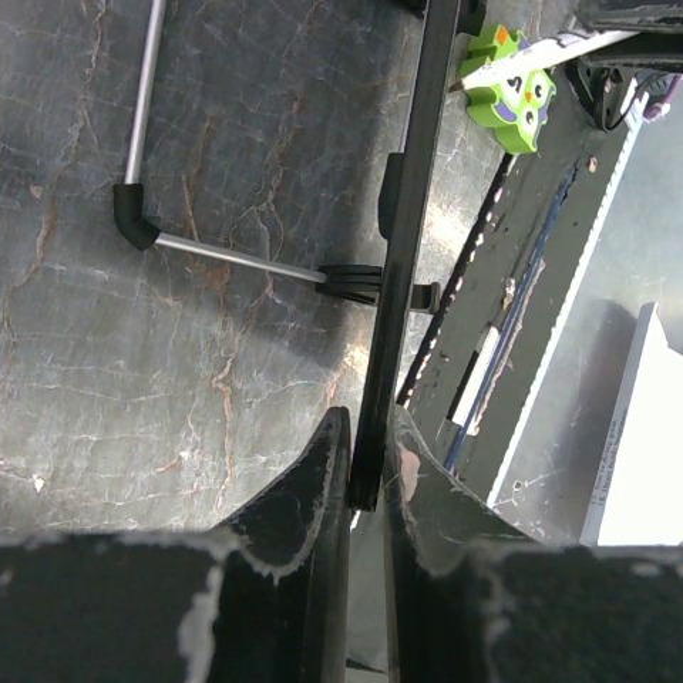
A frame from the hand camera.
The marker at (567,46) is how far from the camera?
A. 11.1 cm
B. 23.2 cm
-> B. 23.2 cm
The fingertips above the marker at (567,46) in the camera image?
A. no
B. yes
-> A. no
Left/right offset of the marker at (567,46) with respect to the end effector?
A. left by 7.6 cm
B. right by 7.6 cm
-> B. right by 7.6 cm
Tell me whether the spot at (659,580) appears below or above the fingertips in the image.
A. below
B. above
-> A. below
